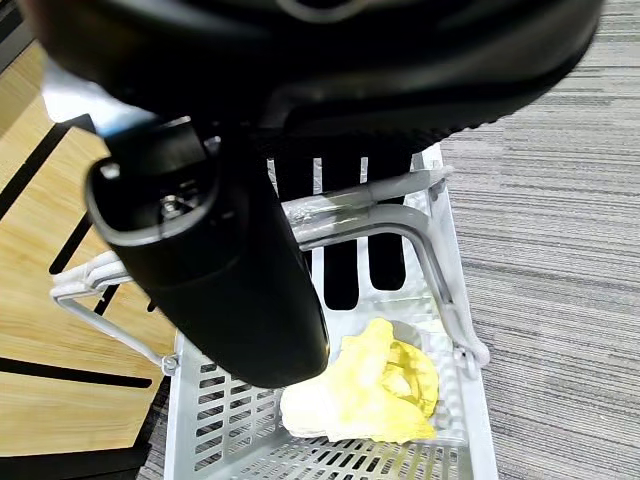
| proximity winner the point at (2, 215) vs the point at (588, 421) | point at (2, 215) |
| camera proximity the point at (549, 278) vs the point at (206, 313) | point at (206, 313) |
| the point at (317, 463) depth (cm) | 29.9 |
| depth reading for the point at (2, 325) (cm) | 37.0 |
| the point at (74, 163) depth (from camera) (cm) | 43.1 |
